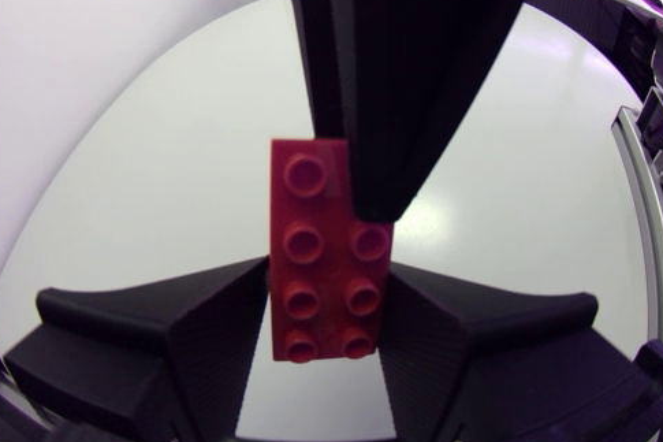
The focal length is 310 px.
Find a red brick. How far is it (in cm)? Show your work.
Pixel: (328, 253)
Edge pixels: (270, 249), (390, 251)
Apparent size = √((390 - 270)² + (251 - 249)²) = 120 px
True size ≈ 3.0 cm
Depth = focal length · true size / apparent size = 310 · 3.0 / 120 = 7.8 cm
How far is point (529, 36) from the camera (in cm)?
40.1
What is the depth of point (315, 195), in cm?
6.8
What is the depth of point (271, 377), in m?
0.197
